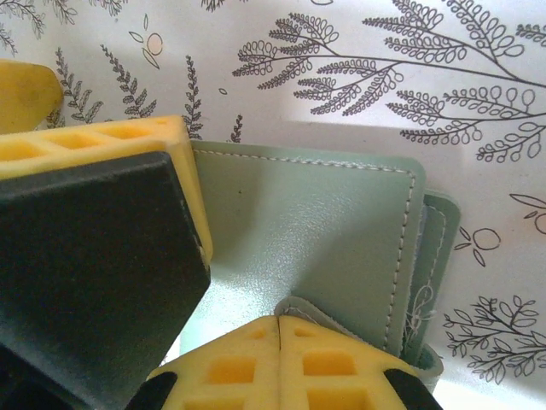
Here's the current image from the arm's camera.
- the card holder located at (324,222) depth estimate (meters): 0.085
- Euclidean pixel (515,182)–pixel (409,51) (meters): 0.040
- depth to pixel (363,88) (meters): 0.088
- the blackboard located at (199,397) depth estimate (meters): no blackboard in view
